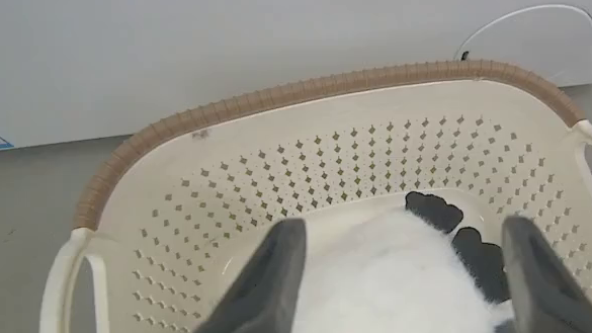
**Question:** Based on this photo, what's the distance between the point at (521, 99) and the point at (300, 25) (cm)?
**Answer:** 15.1cm

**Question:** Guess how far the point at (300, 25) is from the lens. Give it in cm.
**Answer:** 33.6cm

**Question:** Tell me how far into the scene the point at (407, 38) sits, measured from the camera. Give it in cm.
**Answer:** 35.2cm

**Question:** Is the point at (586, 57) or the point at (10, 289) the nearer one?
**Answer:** The point at (586, 57)

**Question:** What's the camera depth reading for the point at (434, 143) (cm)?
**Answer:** 35.6cm

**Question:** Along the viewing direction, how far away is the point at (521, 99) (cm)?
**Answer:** 29.7cm

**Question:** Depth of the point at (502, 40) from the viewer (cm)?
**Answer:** 35.7cm

